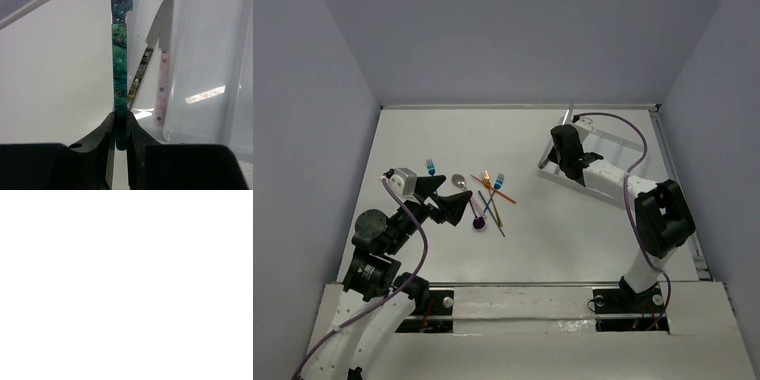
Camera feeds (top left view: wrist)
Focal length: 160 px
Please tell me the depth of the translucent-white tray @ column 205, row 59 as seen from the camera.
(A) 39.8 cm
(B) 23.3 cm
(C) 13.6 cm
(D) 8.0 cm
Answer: B
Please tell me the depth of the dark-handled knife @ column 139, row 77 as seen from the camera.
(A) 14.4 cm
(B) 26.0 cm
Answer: B
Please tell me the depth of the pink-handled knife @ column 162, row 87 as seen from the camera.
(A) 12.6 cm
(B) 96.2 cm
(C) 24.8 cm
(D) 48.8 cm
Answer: C
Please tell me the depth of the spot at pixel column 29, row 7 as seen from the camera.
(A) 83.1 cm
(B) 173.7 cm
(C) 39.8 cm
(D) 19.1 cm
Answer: C
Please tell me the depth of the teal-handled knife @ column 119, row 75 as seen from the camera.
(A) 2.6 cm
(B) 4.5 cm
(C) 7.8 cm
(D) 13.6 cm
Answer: D
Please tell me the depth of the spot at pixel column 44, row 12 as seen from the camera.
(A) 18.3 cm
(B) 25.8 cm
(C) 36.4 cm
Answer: C
